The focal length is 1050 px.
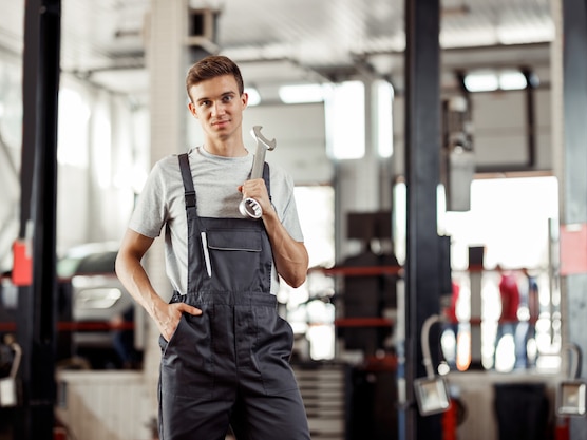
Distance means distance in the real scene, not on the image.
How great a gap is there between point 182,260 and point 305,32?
11.5 meters

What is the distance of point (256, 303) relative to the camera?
1.74 m

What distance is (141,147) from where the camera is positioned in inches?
625

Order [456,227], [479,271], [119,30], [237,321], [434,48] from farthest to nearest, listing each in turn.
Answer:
1. [456,227]
2. [119,30]
3. [479,271]
4. [434,48]
5. [237,321]

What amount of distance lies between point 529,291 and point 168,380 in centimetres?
1077

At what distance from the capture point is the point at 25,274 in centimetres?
435

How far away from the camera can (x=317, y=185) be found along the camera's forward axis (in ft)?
50.6

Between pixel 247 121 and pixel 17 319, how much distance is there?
108 inches

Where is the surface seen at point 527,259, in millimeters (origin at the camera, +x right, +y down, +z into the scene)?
(3363, 562, 15150)

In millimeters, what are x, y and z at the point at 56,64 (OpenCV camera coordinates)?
(-930, -609, 4135)

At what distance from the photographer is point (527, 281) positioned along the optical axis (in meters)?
12.4

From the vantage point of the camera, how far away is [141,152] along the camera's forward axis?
15.8 metres

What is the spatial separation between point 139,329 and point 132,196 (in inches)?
294

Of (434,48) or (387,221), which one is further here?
(387,221)

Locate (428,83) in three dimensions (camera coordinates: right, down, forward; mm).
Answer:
(521, -528, 4081)

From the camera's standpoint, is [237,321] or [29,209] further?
[29,209]

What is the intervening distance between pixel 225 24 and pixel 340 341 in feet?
13.2

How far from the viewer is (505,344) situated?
13.0m

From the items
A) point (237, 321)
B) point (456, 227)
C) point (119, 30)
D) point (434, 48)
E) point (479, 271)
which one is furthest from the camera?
point (456, 227)

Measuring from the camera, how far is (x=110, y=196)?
15740 millimetres

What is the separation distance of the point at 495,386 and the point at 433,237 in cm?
540

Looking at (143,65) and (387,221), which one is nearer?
(387,221)

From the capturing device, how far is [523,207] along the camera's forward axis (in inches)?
595
